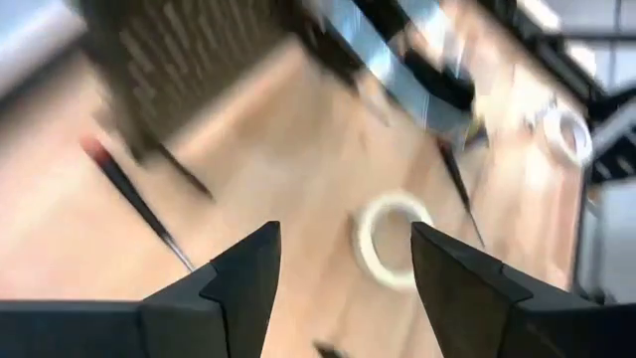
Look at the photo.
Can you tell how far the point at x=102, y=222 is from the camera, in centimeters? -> About 28 cm from the camera.
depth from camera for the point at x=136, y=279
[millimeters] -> Looks like 284 mm.
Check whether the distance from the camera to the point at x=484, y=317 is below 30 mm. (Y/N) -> N
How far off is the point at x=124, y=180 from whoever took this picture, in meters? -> Somewhere near 0.30 m.
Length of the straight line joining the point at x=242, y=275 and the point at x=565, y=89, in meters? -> It's about 0.83 m.
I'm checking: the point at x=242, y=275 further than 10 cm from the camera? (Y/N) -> N
